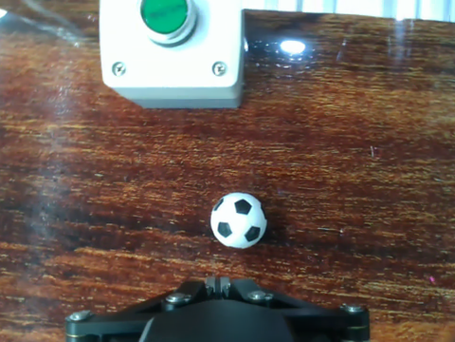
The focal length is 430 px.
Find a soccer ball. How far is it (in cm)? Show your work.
Position in the image: (238, 222)
Endpoints: (228, 194), (246, 247)
Size in pixels = √((246 - 228)² + (247 - 194)²) = 56 px
True size ≈ 3.4 cm
Distance = focal length × true size / size in pixels = 430 × 3.4 / 56 = 26.1 cm
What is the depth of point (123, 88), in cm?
23.0
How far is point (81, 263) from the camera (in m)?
0.299
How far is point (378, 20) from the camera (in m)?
0.290
